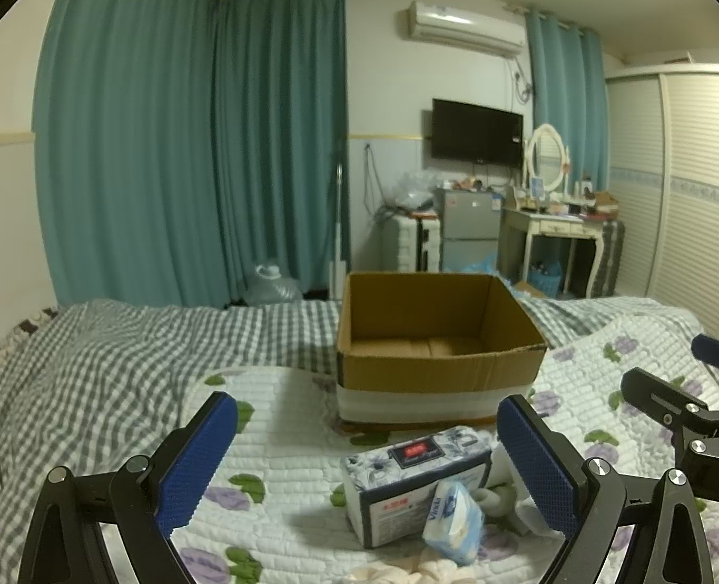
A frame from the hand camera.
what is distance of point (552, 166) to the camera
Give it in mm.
That's 2030 millimeters.
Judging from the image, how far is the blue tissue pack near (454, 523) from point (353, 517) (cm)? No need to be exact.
The distance is about 9 centimeters.
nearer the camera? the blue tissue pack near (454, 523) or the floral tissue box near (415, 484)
The blue tissue pack is closest.
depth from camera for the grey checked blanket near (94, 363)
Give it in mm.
Its depth is about 320 millimeters.
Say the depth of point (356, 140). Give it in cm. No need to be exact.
About 198 centimeters from the camera.
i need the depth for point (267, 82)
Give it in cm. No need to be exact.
Estimated at 180 centimeters.
